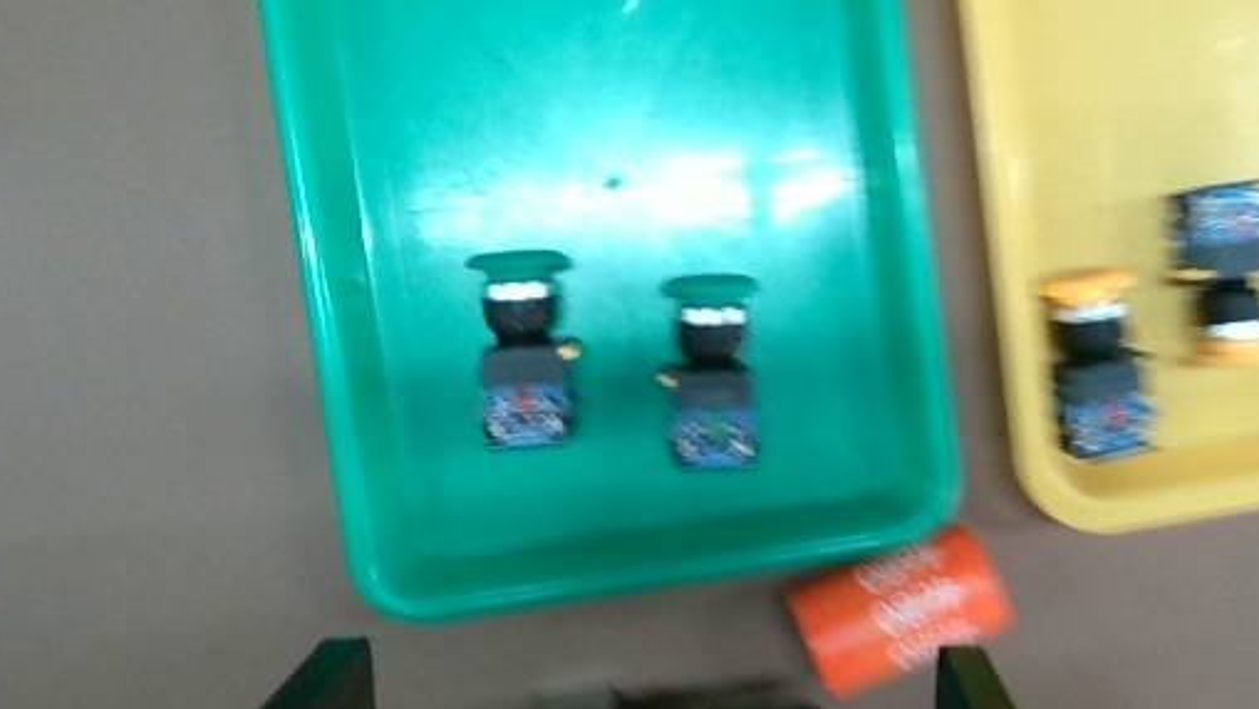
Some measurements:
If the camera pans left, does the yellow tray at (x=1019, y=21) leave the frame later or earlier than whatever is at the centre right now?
earlier
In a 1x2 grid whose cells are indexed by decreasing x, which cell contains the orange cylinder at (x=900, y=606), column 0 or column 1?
column 0
